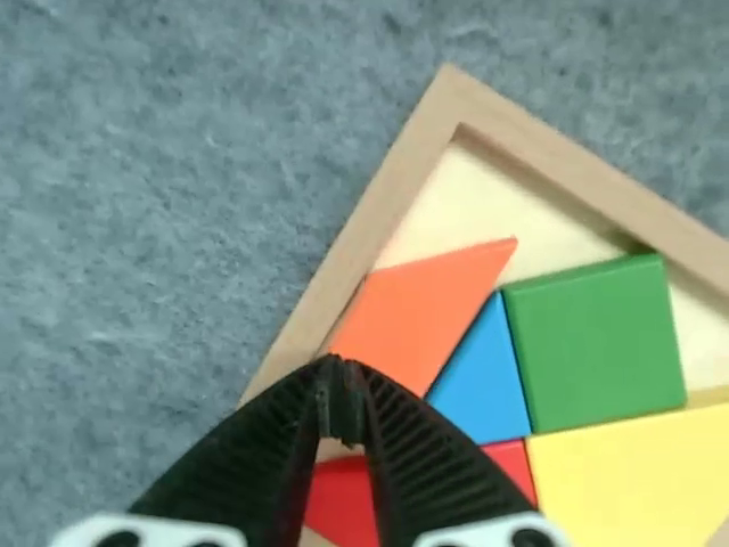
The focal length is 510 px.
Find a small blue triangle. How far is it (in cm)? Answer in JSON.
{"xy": [484, 377], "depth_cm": 11.9}
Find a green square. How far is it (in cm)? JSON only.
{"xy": [595, 340], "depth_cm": 11.6}
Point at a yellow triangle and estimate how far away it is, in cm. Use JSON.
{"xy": [627, 480], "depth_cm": 12.1}
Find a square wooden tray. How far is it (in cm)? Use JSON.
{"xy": [376, 218], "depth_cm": 11.8}
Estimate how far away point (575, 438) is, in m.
0.12
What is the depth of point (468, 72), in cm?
12.0
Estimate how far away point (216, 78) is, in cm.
12.4
